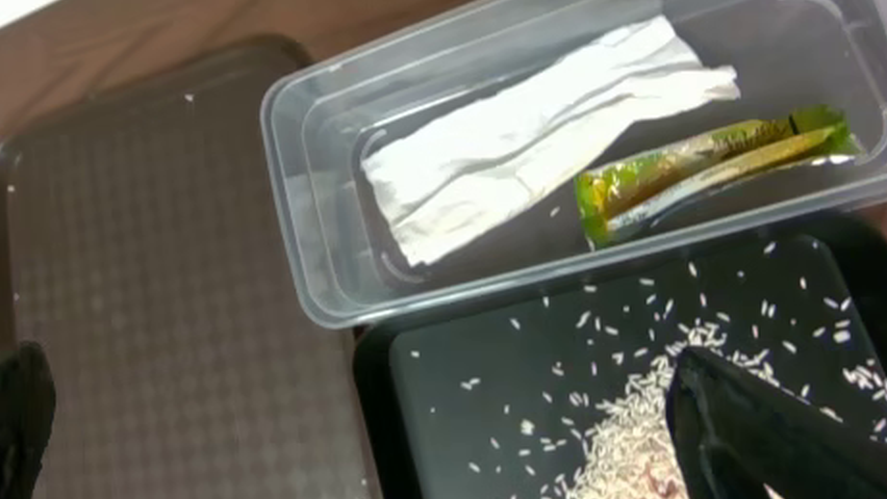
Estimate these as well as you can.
How far to the side of the end effector does the black tray near [437, 347] lie, in millimeters? A rough figure will do.
right by 50
Quick one: depth of the black tray near [437, 347], in millimeters? A rough figure will do. Leave out the unit.
380
